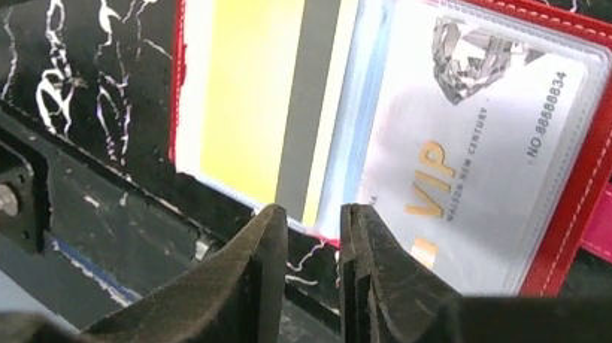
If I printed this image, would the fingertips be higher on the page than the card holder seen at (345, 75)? no
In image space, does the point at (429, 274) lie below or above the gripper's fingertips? below
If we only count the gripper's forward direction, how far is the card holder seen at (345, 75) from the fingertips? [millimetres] 51
